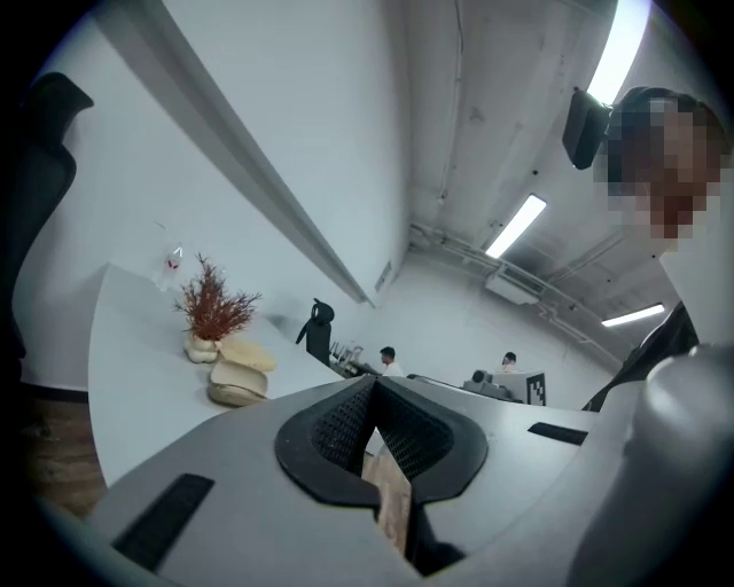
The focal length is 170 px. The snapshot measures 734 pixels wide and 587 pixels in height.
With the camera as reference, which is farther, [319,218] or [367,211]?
[367,211]

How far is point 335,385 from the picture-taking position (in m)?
0.089

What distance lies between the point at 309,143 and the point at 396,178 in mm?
1300

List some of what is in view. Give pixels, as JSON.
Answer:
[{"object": "case", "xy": [237, 384]}]

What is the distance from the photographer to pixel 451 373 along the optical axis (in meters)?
2.958

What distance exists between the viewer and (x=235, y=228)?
74.1 centimetres

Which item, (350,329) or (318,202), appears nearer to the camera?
(318,202)

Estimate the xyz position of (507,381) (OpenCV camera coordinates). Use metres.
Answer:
(0.172, 0.112, 0.170)

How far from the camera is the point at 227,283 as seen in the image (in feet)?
2.700

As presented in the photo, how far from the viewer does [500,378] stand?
184 mm

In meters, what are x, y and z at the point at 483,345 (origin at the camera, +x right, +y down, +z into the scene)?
(2.219, 1.051, 2.978)

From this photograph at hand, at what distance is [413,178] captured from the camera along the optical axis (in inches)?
84.24

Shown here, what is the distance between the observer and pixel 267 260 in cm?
102.4

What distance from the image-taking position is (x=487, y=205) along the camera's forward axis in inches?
80.51

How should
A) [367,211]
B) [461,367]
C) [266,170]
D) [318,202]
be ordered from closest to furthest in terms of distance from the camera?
[266,170] → [318,202] → [367,211] → [461,367]

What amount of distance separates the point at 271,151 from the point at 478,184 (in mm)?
2370

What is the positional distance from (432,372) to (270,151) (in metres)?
3.640

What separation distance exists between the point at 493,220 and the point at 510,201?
0.451 metres
